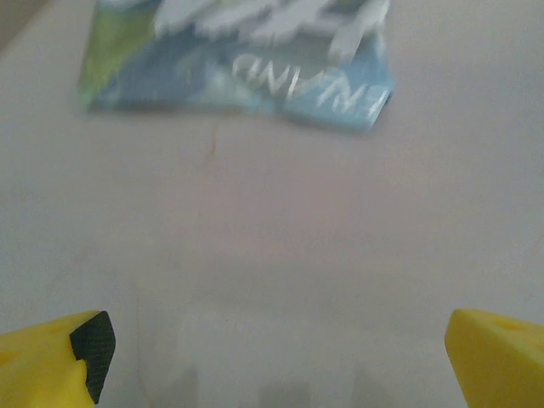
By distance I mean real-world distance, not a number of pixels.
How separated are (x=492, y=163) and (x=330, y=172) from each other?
9.5cm

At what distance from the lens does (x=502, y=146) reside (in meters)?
0.199

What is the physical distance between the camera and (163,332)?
14.6 centimetres

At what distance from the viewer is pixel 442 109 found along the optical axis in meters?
0.216

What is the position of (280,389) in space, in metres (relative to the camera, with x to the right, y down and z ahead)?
(0.003, 0.075, 0.133)

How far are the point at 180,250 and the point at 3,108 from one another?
0.169m

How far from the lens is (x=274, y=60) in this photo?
0.197m

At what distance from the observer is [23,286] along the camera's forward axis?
0.517 ft

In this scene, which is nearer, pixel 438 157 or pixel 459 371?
pixel 459 371

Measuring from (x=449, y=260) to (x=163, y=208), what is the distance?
14.7 cm

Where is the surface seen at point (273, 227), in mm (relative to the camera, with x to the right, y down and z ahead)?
(0, 12, 172)

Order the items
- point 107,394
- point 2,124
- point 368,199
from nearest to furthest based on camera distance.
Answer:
point 107,394 < point 368,199 < point 2,124

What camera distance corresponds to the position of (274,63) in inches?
7.74

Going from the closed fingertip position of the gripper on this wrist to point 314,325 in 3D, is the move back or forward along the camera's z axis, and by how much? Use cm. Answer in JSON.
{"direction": "forward", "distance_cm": 5.3}

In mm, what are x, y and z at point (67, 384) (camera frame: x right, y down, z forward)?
(-47, 42, 76)

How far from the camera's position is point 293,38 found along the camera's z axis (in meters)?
0.205

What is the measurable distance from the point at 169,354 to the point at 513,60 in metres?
0.296

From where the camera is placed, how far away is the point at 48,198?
0.602 ft

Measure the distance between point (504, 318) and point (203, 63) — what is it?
0.193 m

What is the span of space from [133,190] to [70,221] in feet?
0.116

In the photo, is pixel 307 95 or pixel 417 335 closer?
pixel 417 335

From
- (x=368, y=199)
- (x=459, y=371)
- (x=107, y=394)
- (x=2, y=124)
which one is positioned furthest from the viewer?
(x=2, y=124)

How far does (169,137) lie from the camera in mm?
206

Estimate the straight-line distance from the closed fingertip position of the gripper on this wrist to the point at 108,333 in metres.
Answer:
0.048

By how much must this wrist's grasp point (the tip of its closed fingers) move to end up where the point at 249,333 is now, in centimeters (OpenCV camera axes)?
(-1.2, 2.2, 5.1)

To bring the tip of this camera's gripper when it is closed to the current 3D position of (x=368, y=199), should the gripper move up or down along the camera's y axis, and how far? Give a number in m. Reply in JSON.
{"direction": "up", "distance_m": 0.037}

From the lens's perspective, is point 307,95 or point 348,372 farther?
point 307,95
